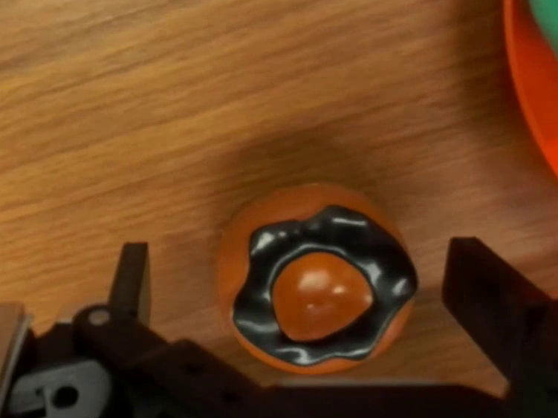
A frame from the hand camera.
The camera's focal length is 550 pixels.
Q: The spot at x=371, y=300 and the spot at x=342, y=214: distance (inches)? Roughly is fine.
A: 1
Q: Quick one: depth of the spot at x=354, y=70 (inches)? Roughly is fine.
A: 7
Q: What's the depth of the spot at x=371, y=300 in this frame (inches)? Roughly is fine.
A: 6
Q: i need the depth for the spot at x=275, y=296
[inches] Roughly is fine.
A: 6
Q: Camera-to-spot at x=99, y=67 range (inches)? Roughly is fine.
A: 7
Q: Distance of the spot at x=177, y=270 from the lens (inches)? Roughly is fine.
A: 8
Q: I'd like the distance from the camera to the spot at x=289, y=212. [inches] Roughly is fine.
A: 6
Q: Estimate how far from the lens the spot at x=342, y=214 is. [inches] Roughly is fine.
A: 6
